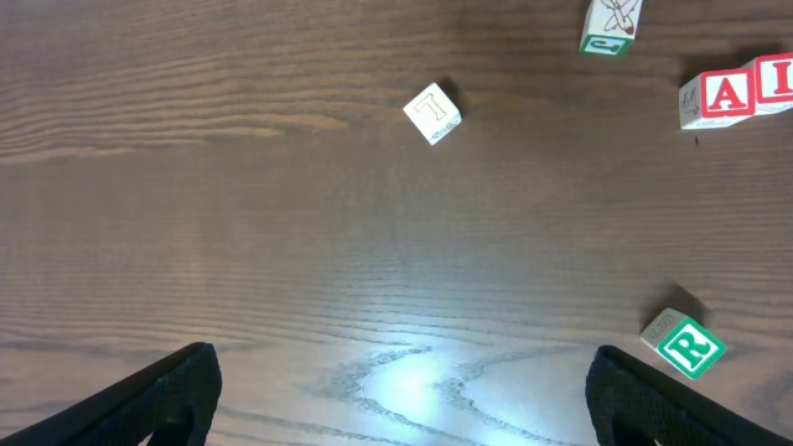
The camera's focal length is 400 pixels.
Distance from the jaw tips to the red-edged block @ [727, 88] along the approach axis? 18.8 centimeters
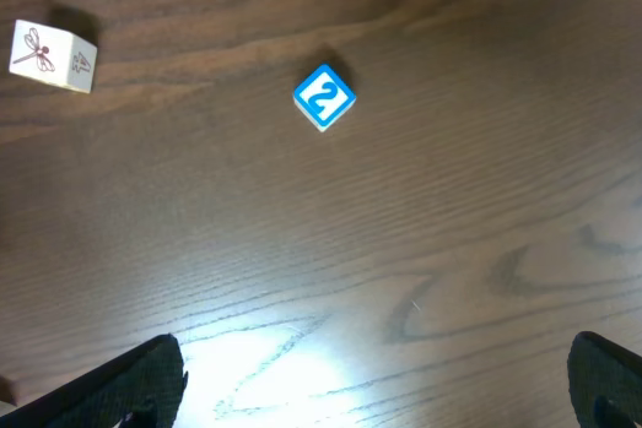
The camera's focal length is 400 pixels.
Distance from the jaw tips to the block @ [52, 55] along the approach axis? 17.5 centimeters
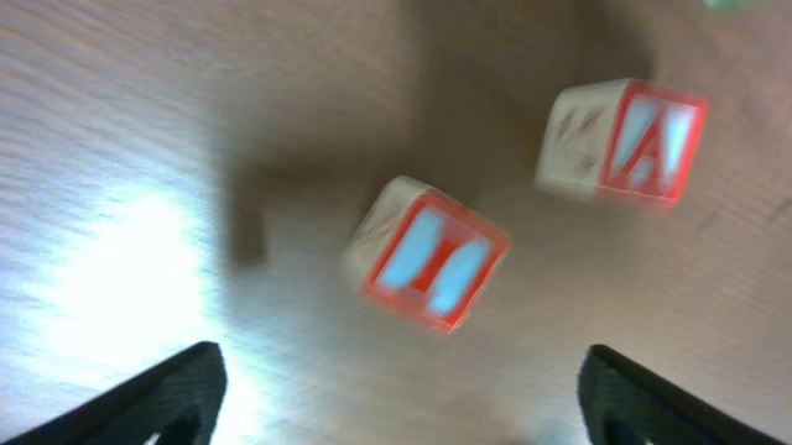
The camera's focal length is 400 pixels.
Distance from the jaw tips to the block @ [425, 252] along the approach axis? 1.7 centimeters
